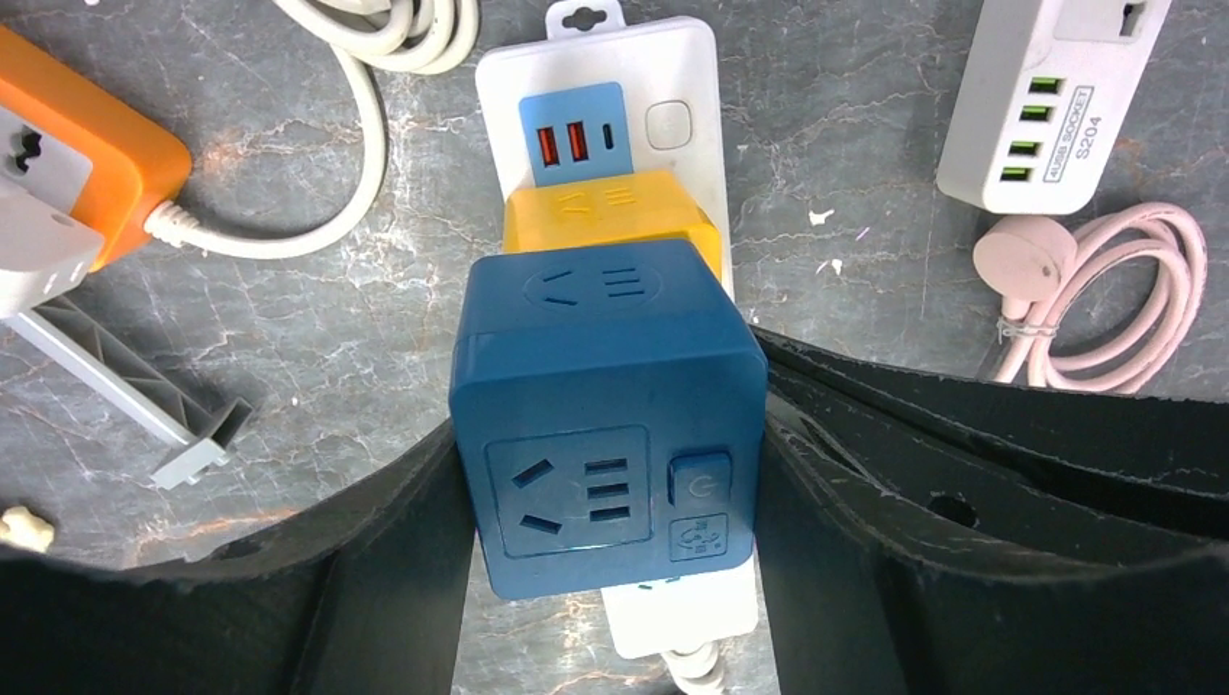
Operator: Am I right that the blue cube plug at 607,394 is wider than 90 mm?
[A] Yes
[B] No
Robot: B
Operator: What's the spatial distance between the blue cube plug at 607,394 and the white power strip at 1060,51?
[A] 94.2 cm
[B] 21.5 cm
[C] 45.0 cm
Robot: B
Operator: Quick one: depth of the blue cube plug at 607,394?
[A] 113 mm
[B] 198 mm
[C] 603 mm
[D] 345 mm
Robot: A
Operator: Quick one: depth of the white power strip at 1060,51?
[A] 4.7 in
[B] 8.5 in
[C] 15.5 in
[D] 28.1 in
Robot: B
